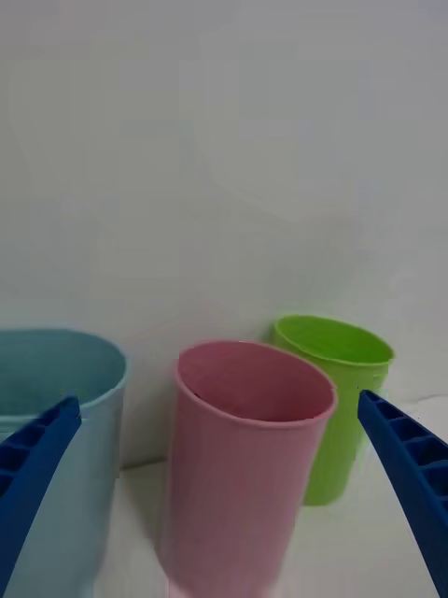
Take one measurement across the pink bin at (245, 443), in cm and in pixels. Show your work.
Actual size ≈ 13.1 cm
Edges: (169, 465), (307, 478)
Size in the image = √((307 - 169)² + (478 - 465)²) = 139 px
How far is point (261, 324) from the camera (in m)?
0.538
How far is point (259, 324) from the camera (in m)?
0.537
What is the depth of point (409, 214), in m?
0.596
